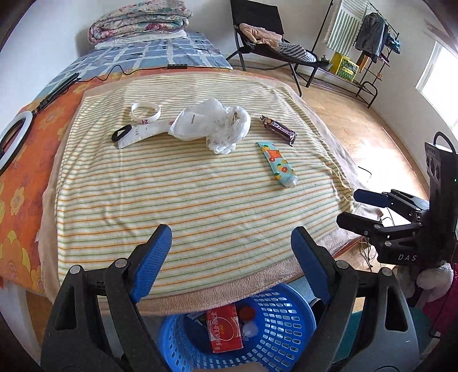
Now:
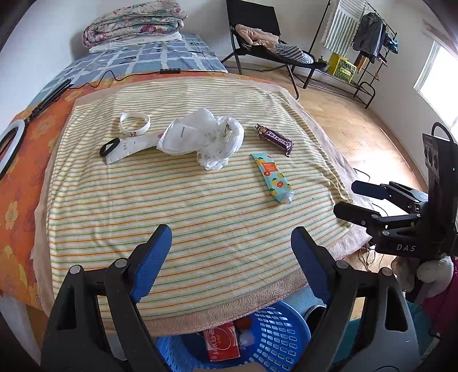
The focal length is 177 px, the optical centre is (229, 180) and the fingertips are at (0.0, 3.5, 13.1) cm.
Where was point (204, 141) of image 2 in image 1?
[213, 128]
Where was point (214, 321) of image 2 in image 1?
[222, 300]
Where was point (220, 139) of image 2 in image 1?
[229, 126]
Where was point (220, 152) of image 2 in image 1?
[229, 138]
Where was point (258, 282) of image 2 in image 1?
[265, 260]
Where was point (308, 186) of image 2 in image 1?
[311, 173]
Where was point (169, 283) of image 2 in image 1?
[179, 260]
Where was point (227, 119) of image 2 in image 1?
[235, 107]
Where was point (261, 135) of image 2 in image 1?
[266, 125]
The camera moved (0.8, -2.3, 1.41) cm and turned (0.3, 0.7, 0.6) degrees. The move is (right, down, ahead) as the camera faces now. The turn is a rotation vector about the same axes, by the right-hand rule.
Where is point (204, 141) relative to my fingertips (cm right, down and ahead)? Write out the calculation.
Match in image 1: (213, 128)
Lens distortion: too large to triangulate
Depth by eye ≈ 24.8 cm
Right of the camera ≈ -3.6 cm
Down from the camera ≈ -5.6 cm
Offset = (right, down, depth) − fingertips = (-3.6, -5.6, 24.8) − (0.0, 3.5, 13.1) = (-3.6, -9.1, 11.7) cm
Would closing now pinch that exact spot? no
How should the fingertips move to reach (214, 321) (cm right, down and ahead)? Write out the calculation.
Match in image 1: (222, 300)
Lens distortion: too large to triangulate
Depth by eye ≈ 15.2 cm
Right of the camera ≈ -1.7 cm
Down from the camera ≈ 16.0 cm
Offset = (right, down, depth) − fingertips = (-1.7, 16.0, 15.2) − (0.0, 3.5, 13.1) = (-1.7, 12.5, 2.1) cm
Would closing now pinch that exact spot? no
